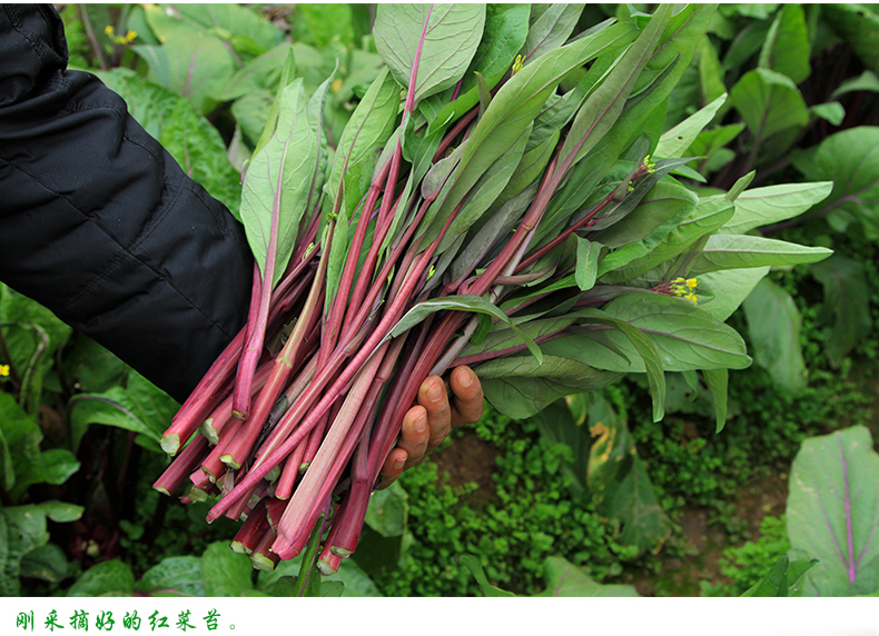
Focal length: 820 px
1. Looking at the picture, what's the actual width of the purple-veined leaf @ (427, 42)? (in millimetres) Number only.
81
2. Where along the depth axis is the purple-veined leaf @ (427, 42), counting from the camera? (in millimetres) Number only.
624
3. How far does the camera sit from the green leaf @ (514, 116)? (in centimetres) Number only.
57.1
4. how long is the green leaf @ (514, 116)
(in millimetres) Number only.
198
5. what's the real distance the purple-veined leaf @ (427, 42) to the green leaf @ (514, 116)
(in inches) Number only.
4.2
